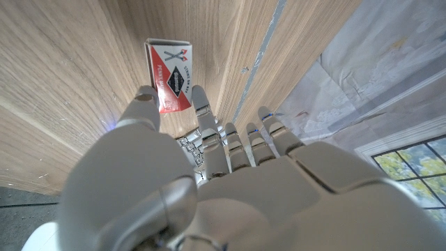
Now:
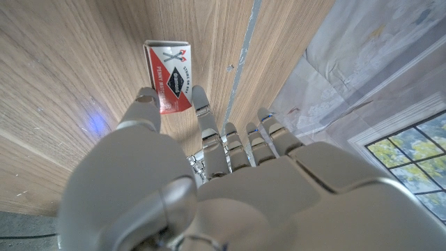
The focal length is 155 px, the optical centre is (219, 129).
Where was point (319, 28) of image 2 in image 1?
[337, 33]
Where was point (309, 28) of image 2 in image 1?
[327, 33]
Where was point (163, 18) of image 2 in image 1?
[187, 22]
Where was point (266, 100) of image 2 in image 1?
[275, 101]
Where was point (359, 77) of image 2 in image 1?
[374, 87]
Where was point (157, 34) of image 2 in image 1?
[180, 37]
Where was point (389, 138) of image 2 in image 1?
[398, 151]
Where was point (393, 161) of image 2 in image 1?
[399, 174]
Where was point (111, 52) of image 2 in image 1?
[136, 53]
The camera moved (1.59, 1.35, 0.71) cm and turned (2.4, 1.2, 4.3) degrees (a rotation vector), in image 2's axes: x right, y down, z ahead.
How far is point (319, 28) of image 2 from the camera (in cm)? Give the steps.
Same point in image 1: (337, 33)
Lens distortion: small, but non-square pixels can throw off triangulation
Depth ≈ 41.3 cm
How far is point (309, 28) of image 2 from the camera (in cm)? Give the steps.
Same point in image 1: (327, 33)
Lens distortion: small, but non-square pixels can throw off triangulation
Depth ≈ 38.7 cm
